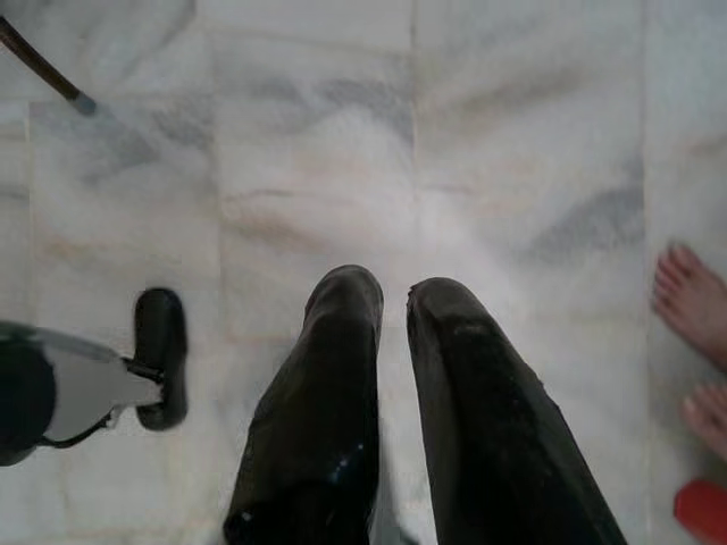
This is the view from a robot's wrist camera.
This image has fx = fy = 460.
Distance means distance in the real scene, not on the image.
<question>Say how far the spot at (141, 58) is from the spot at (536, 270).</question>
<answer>641 millimeters</answer>
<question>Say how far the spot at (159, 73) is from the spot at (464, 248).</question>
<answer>500 millimeters</answer>
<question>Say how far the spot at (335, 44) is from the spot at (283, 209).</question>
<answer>246 millimeters</answer>
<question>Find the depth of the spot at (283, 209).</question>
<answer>648 millimeters</answer>
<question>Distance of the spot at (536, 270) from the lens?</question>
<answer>653 millimeters</answer>
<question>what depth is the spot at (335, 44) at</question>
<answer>647 millimeters</answer>
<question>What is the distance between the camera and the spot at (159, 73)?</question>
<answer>648 millimeters</answer>
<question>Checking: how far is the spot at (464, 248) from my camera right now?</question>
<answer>651 millimeters</answer>
